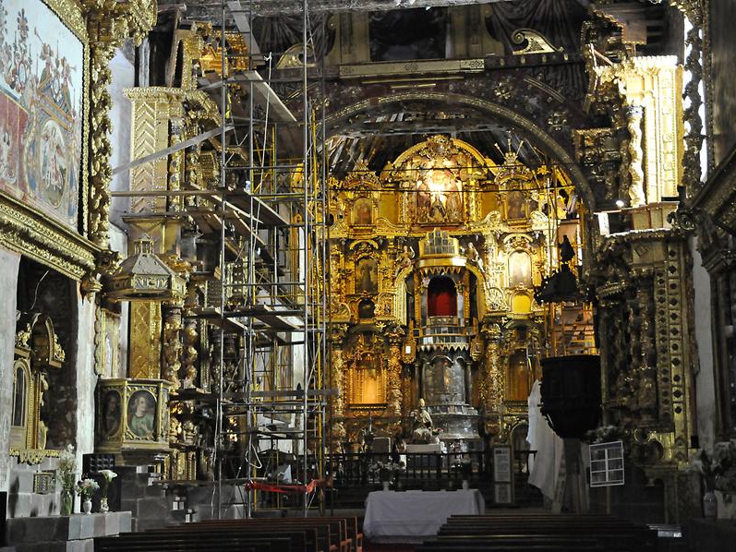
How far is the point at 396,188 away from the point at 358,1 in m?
14.5

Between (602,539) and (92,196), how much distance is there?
877cm

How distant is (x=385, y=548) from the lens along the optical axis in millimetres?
17905

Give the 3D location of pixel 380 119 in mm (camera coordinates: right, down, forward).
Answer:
(307, -3716, 27061)

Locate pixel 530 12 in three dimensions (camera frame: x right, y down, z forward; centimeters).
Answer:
(315, -510, 2204)

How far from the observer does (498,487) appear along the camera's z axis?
2242 centimetres

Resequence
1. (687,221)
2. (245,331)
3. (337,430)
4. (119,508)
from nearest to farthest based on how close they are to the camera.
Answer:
(687,221)
(119,508)
(245,331)
(337,430)

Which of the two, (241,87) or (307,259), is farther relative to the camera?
(241,87)

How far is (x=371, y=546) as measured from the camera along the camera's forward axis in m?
18.5

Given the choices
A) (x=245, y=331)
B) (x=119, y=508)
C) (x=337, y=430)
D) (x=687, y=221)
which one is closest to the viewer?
(x=687, y=221)

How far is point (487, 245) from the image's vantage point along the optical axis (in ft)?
108

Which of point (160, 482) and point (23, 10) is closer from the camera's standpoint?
point (23, 10)

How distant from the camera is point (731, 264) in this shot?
1108cm

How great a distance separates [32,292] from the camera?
47.4ft

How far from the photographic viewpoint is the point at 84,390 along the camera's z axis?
581 inches

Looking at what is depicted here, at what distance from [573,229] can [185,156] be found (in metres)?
12.1

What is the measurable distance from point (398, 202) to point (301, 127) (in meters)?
12.6

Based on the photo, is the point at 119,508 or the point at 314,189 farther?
the point at 314,189

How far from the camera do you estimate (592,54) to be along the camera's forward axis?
755 inches

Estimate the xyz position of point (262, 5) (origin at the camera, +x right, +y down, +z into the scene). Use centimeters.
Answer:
(-177, -455, 1915)

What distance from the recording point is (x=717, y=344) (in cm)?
1178

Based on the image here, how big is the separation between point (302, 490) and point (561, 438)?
252 inches

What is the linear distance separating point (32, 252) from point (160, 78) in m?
7.24
